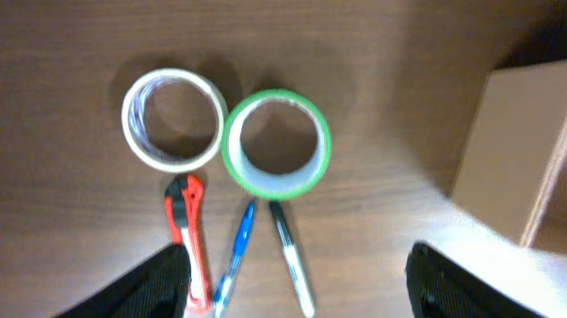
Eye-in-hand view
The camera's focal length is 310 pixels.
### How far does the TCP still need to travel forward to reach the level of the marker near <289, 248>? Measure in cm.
It's 16.2 cm.

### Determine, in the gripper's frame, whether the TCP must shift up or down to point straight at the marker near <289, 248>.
To aim directly at the marker near <289, 248>, the end effector must shift, in its own frame, down.

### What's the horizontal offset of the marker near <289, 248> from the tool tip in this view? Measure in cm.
1.2 cm to the left to line up with the marker near <289, 248>.

